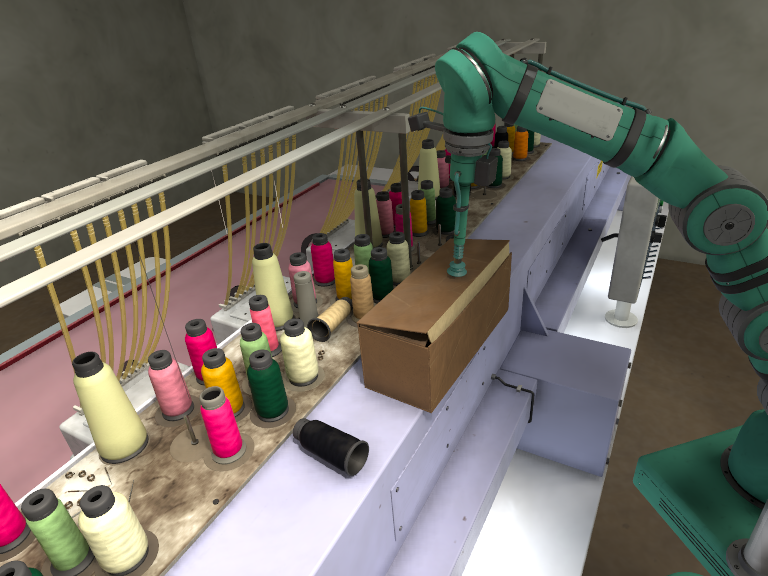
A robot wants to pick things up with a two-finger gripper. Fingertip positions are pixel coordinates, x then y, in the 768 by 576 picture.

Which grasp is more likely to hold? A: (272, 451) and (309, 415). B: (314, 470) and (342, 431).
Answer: B

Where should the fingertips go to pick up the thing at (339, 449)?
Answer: [[313, 472], [349, 432]]

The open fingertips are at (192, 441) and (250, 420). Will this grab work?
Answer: No

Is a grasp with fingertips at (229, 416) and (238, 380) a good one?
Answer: No

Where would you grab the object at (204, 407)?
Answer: [[194, 428], [236, 396]]

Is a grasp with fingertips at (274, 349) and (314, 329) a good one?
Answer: Yes

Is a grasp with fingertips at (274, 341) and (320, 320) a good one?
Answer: No

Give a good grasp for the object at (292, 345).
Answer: [[275, 348], [316, 332]]

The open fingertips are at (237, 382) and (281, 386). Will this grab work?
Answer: No

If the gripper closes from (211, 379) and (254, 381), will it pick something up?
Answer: No

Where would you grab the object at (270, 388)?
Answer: [[241, 380], [286, 368]]

